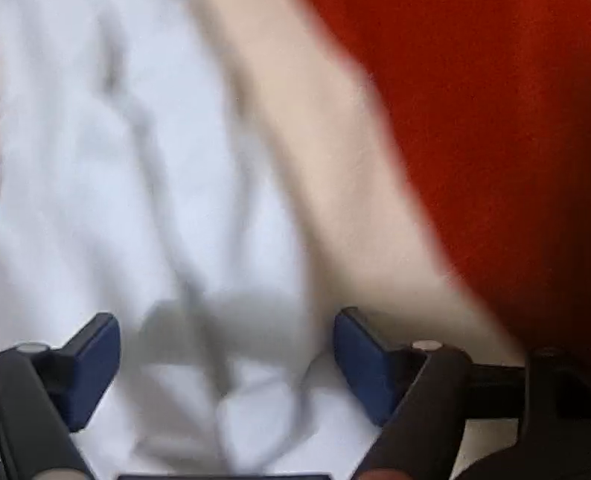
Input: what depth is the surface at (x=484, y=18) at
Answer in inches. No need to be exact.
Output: 5 inches.
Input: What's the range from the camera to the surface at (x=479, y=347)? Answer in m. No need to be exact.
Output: 0.14 meters.
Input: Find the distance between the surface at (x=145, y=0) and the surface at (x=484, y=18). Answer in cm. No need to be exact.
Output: 15 centimeters.
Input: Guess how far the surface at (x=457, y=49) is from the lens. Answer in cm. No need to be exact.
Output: 14 centimeters.
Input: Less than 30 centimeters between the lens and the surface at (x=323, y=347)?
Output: Yep.
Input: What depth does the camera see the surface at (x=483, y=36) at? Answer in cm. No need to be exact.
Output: 14 centimeters.
